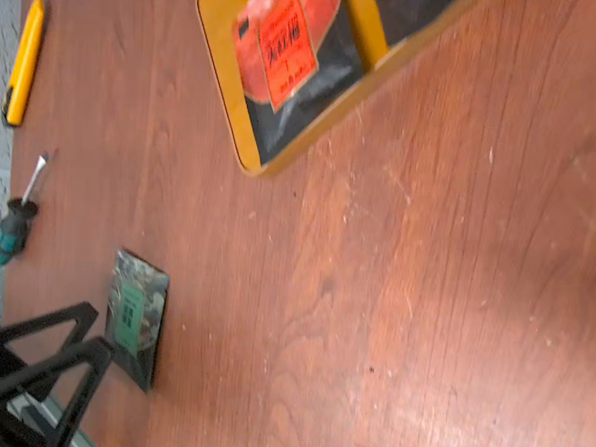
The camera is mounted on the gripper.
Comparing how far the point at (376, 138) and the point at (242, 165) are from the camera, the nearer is the point at (376, 138).
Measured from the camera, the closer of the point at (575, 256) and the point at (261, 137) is the point at (575, 256).
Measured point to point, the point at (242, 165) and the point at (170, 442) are 20.0cm apart.
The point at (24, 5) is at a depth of 59.9cm.
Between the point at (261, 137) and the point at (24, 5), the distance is 50.0cm.
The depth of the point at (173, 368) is 32.0cm.
